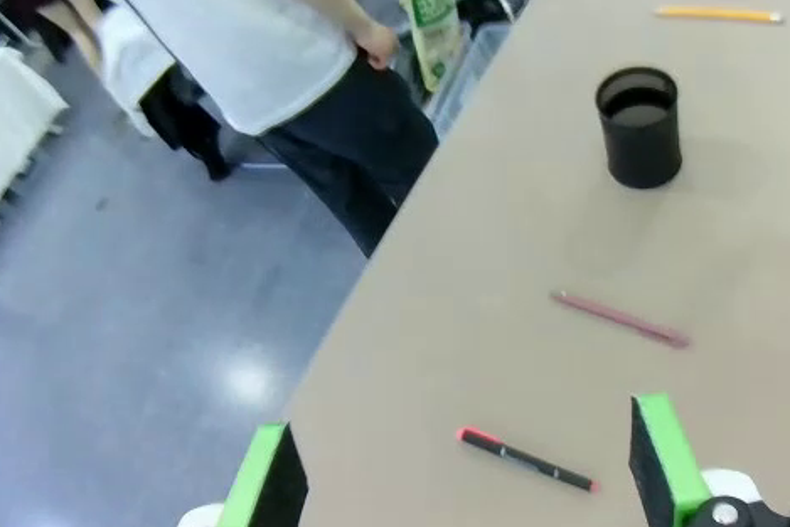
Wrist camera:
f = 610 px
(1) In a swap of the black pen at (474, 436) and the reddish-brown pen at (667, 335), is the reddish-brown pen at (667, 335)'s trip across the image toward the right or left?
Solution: left
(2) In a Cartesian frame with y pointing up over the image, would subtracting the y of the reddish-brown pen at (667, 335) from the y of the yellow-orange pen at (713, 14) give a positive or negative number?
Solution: positive
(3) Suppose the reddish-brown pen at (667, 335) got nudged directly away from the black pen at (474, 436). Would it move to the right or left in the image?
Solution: right
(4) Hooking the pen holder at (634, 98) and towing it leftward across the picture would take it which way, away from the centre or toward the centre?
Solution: toward the centre
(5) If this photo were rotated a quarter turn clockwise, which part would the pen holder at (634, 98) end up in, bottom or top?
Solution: bottom
